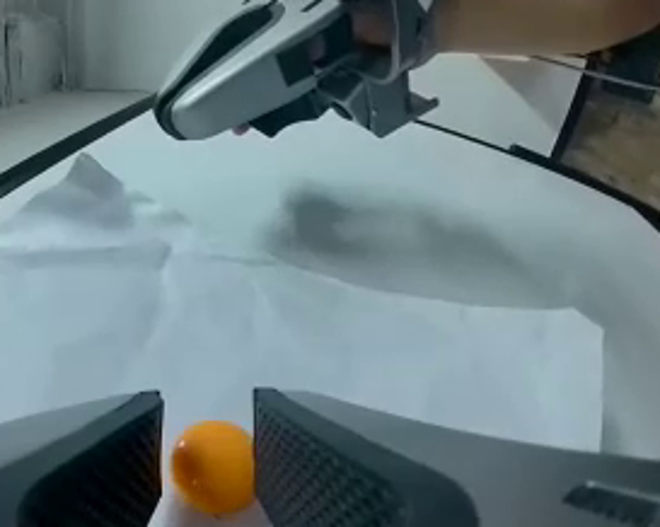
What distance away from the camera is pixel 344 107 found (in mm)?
222

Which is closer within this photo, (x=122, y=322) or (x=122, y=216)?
(x=122, y=322)

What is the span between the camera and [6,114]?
1.176 meters

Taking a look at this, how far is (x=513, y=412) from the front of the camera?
15.9 centimetres

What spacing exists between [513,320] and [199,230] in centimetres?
19.2

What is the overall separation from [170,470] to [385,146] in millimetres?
415

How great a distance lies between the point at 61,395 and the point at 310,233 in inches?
6.53

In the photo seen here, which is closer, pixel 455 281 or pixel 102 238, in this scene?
pixel 102 238

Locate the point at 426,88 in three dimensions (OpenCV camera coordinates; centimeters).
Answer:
(55.8, -91.1, 189.9)

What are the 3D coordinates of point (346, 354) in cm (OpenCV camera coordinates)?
(0.8, 3.8, 15.8)

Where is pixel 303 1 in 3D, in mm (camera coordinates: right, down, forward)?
(-6, -133, 162)

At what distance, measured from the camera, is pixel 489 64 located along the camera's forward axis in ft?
6.049

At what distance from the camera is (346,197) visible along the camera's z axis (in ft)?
0.951

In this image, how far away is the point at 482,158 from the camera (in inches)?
21.26

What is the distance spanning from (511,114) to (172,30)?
1985 millimetres

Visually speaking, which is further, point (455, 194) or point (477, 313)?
point (455, 194)

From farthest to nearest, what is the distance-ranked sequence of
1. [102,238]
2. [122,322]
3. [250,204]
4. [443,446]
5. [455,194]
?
[455,194]
[250,204]
[102,238]
[122,322]
[443,446]

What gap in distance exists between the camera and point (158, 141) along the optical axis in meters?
0.277

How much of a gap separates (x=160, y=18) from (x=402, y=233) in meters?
2.183

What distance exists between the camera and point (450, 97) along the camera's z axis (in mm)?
1930

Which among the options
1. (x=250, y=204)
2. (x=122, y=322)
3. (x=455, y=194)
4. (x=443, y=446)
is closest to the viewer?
(x=443, y=446)

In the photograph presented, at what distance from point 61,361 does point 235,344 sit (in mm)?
67

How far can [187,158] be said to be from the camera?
0.264 m
